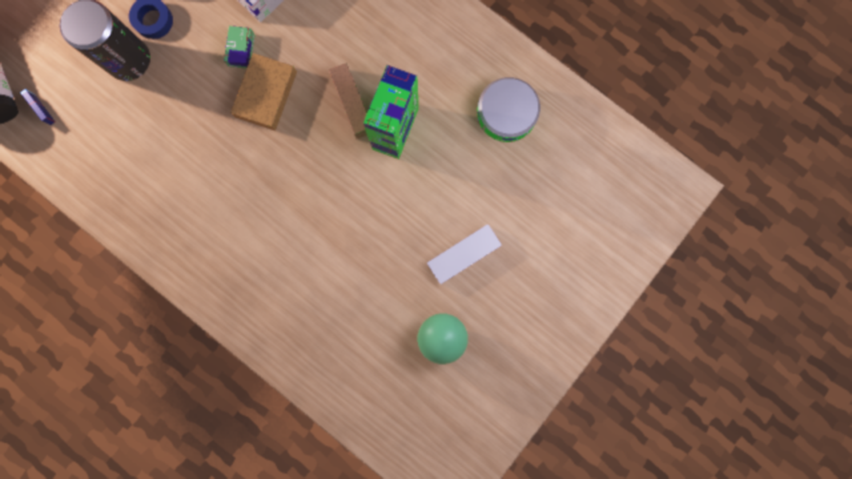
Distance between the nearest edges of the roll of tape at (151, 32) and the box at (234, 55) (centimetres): 8.9 centimeters
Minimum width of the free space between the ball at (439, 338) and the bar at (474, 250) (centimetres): 4.2 centimeters
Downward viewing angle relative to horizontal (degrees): 84 degrees
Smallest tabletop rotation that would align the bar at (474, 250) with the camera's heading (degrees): 59 degrees
